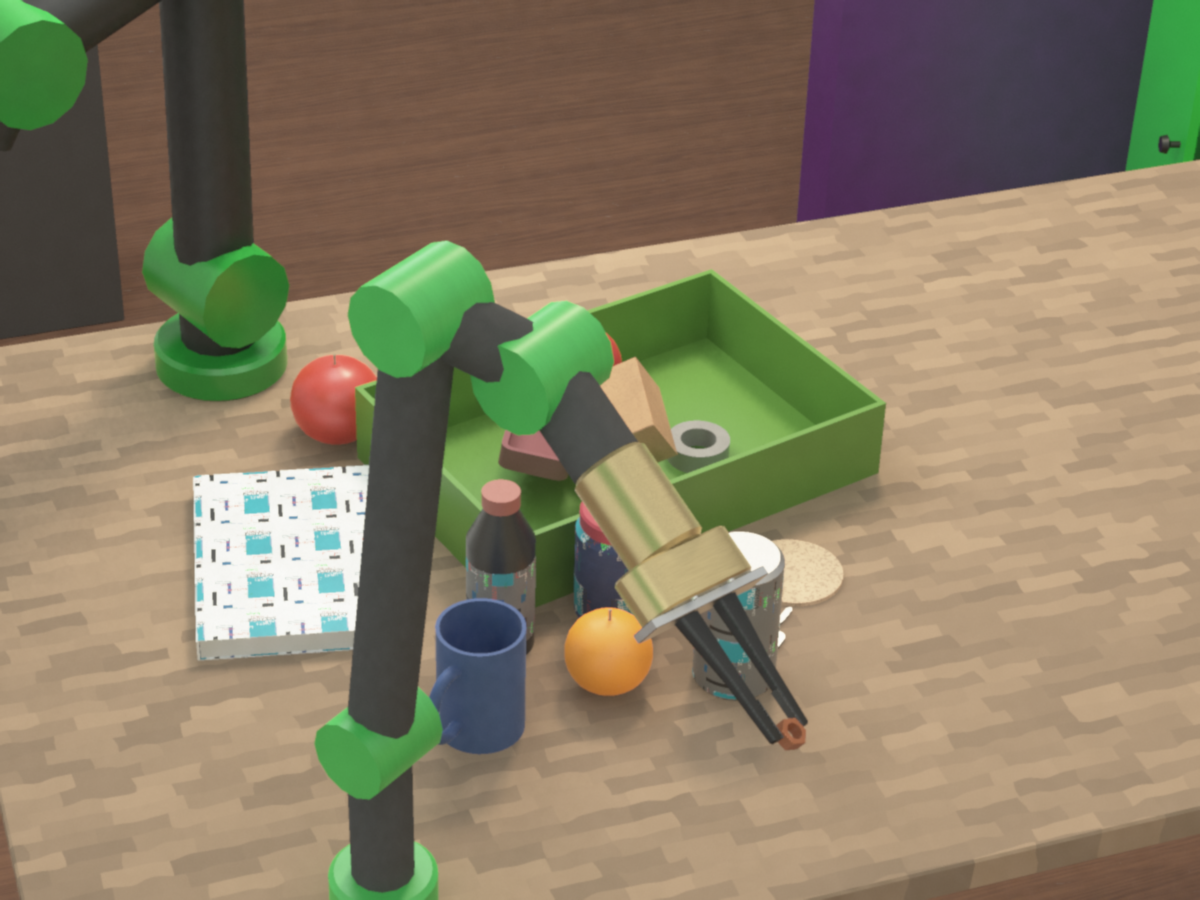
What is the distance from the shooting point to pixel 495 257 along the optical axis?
4.263 meters

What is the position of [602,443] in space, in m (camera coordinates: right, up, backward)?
(0.001, 0.004, -1.469)

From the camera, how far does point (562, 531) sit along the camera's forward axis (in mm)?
2046

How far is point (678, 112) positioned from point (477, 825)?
117.53 inches

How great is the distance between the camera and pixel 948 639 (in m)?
2.055

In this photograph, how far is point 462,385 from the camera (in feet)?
7.412

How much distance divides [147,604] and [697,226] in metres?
2.415

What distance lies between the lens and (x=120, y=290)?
403.6 centimetres

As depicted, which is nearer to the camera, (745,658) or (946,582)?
(745,658)

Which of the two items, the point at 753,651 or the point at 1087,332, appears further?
the point at 1087,332

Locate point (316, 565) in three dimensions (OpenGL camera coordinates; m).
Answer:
(-0.232, -0.095, -2.080)

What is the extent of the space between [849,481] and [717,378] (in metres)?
0.193

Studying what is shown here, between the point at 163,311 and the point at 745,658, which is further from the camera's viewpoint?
the point at 163,311

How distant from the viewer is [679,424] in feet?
7.400

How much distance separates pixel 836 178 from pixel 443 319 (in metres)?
2.579

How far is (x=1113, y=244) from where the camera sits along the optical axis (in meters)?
2.575

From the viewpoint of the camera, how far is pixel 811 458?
2.178 m
